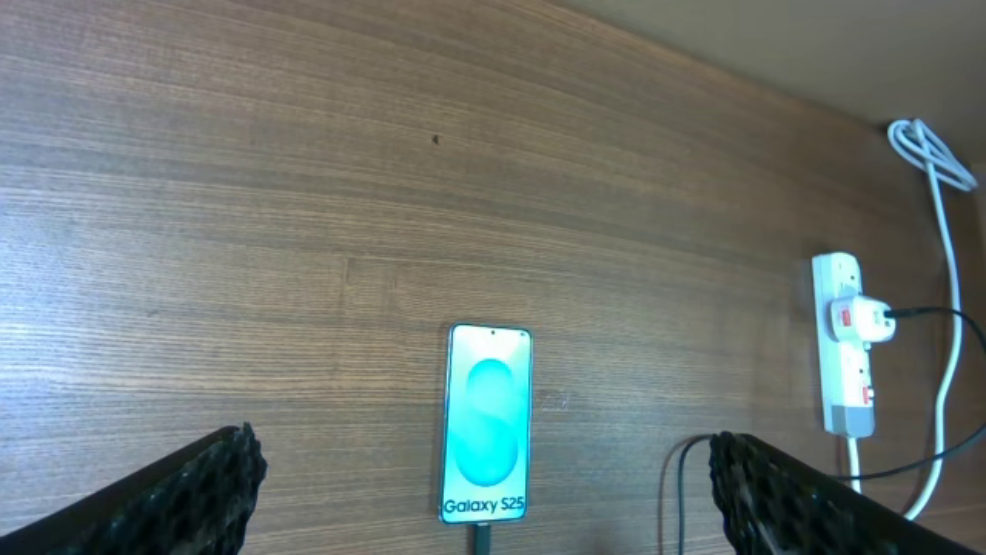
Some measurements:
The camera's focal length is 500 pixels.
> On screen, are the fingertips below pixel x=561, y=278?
Yes
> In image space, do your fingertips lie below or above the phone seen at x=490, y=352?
Below
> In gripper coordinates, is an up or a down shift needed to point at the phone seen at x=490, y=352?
Down
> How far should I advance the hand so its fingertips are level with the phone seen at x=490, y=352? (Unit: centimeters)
About 25.4 centimeters
